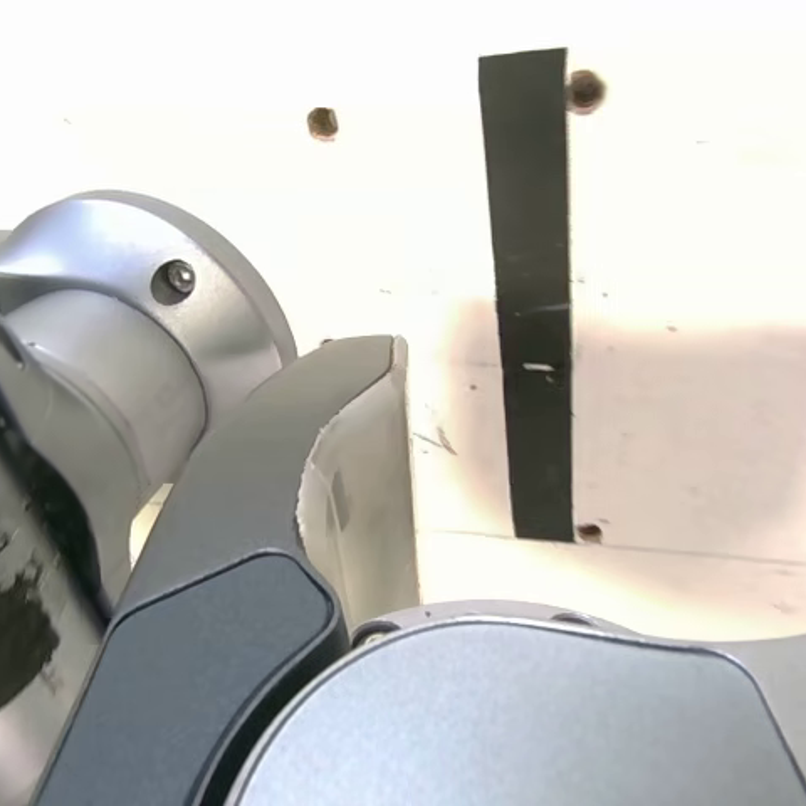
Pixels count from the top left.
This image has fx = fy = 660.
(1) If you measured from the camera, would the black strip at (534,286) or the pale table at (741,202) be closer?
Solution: pale table
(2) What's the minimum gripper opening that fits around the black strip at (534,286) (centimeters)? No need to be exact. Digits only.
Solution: 2
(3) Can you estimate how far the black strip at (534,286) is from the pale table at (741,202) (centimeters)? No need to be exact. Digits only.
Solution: 5
